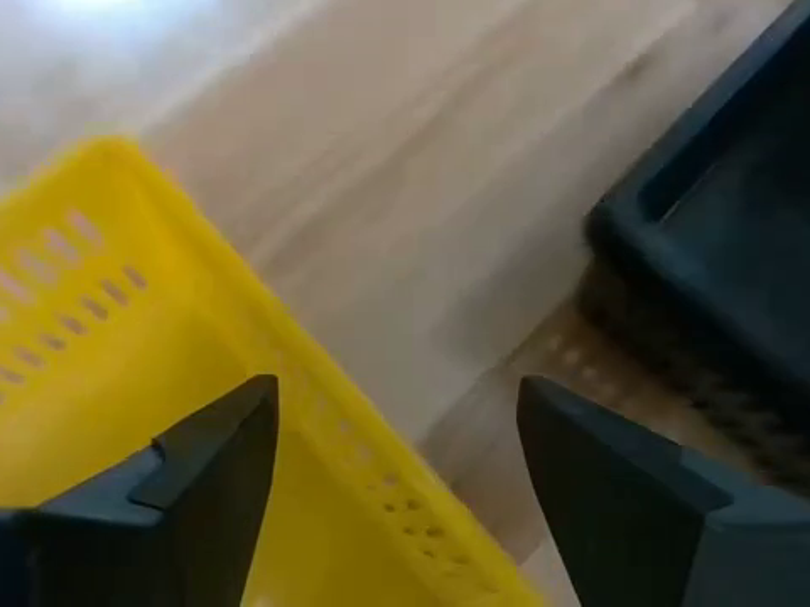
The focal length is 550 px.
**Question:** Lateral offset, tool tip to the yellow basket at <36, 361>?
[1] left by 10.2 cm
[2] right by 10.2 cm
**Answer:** [1]

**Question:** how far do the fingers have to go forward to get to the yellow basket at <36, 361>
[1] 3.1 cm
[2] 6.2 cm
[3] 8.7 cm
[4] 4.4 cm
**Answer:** [4]

